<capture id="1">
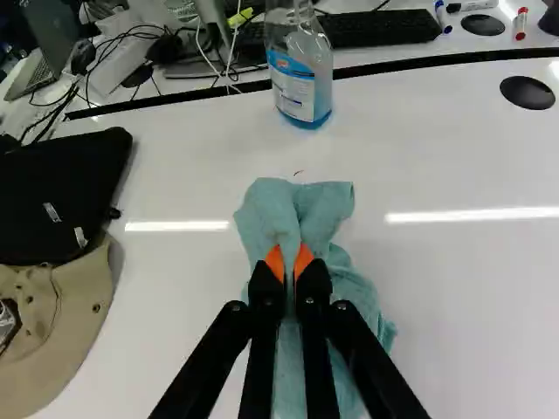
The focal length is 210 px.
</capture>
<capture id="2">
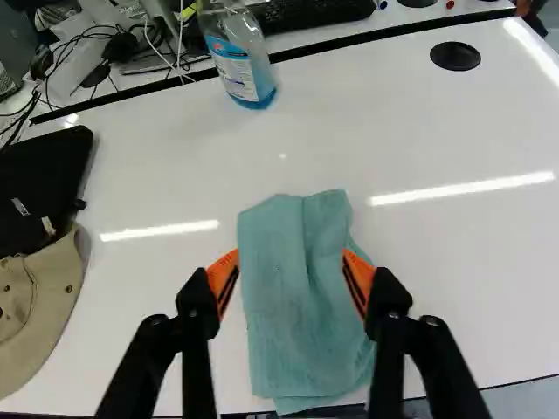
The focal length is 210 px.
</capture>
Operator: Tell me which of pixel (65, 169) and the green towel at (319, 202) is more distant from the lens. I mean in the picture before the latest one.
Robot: Pixel (65, 169).
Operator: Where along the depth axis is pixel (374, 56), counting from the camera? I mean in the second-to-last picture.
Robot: About 17.4 inches.
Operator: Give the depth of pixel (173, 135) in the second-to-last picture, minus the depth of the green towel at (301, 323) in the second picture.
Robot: 7.9 inches.
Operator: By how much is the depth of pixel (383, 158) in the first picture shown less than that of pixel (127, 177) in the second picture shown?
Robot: 2.2 inches.
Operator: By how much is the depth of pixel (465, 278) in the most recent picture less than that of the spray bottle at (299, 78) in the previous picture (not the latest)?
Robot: 2.1 inches.
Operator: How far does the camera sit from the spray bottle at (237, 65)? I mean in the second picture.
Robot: About 13.2 inches.
